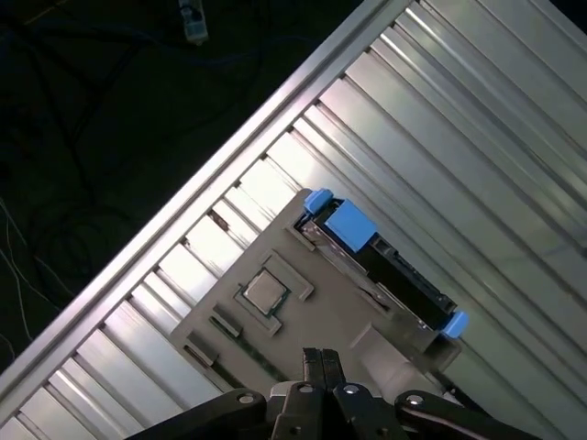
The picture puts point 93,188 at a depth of 1181 millimetres.
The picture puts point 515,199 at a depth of 381 millimetres.
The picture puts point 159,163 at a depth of 1187 millimetres.
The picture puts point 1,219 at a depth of 1183 millimetres.
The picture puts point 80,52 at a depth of 1184 millimetres.
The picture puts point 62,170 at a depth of 1182 millimetres.
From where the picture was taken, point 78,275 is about 1185 millimetres away.
